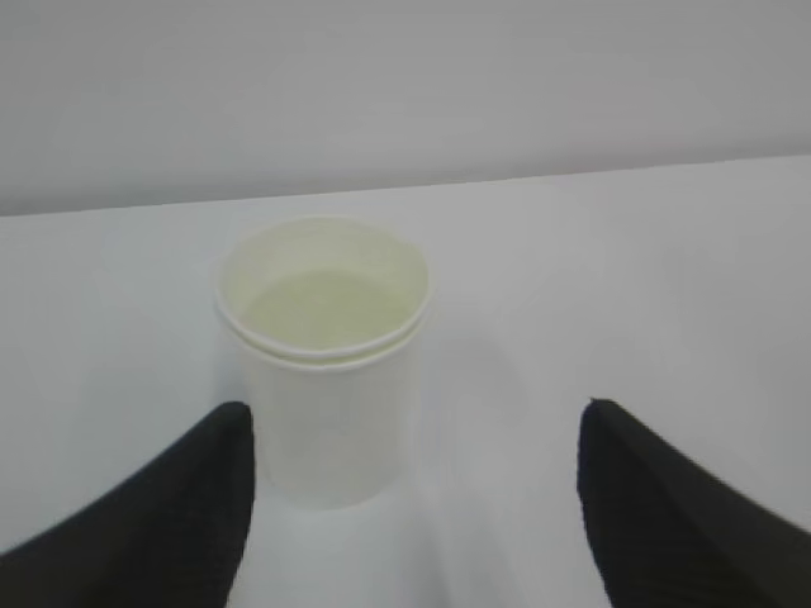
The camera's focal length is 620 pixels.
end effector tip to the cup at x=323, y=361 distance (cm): 6.0
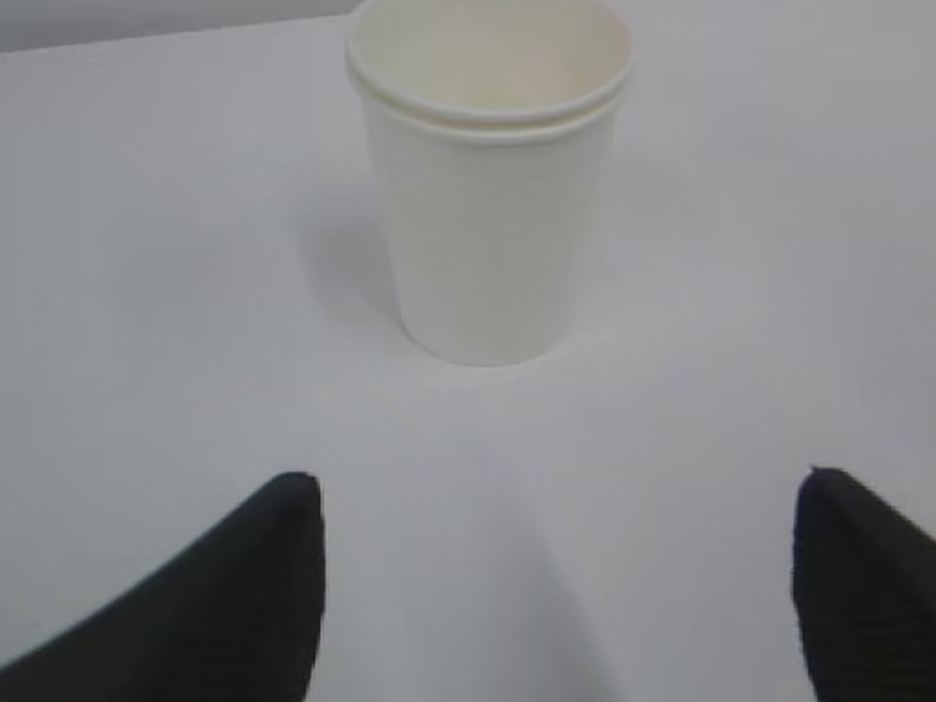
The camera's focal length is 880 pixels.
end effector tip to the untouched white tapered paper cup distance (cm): 9.8
